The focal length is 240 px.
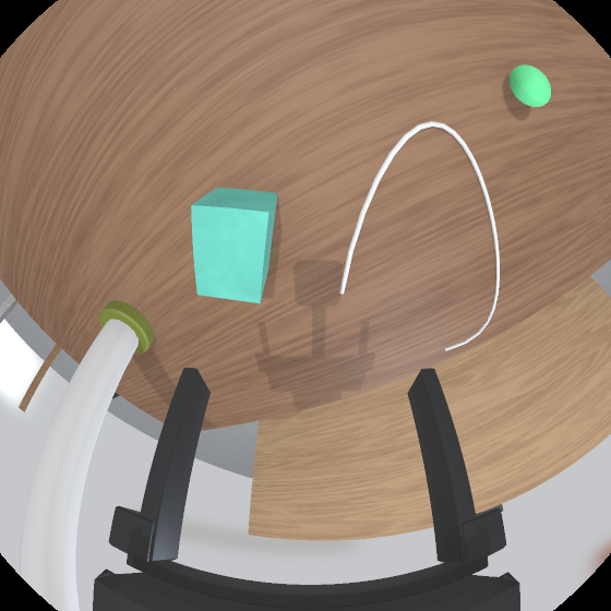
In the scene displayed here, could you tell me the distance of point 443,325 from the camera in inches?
11.54

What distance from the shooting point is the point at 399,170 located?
17.8 cm

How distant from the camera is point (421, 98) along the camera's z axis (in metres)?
0.134

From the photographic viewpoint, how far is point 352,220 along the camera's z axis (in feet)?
0.687

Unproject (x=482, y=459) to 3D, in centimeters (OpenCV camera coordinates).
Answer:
(43.1, 37.5, 39.9)

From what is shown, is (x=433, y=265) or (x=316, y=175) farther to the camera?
(x=433, y=265)

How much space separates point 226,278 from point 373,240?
138mm

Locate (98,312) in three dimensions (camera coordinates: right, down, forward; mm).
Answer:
(-317, 11, 281)

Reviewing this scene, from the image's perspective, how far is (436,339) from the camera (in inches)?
12.23

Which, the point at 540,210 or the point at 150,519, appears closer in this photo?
the point at 150,519

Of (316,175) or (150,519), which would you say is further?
(316,175)

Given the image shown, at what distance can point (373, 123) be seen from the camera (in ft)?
0.503

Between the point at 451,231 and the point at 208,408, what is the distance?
504 millimetres

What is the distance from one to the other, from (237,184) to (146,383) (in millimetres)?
420

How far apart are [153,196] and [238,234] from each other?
11.8 centimetres

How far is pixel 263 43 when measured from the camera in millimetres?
108

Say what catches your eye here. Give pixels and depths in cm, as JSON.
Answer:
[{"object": "block", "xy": [232, 242], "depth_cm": 16.3}]

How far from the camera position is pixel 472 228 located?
206 millimetres
